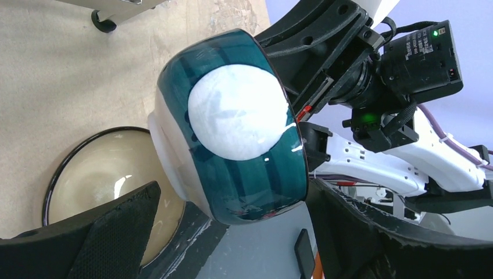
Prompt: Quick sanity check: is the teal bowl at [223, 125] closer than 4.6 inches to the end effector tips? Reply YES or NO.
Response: YES.

